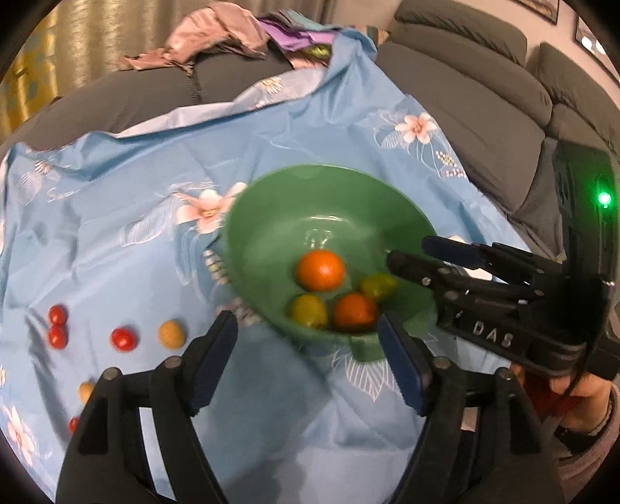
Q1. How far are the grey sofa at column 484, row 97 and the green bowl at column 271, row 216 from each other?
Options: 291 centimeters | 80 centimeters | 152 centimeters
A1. 80 centimeters

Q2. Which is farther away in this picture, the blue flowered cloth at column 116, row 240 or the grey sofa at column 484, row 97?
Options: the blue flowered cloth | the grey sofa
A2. the grey sofa

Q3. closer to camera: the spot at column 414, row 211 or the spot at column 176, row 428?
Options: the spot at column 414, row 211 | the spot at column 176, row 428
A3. the spot at column 176, row 428

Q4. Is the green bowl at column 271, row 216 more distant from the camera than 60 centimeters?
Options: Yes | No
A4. No

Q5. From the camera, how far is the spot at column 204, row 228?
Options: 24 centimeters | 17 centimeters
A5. 24 centimeters

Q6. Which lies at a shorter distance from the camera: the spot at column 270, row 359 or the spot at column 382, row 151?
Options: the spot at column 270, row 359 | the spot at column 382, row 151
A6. the spot at column 270, row 359

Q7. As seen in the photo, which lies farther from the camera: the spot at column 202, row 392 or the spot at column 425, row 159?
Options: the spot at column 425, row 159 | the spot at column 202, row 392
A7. the spot at column 425, row 159

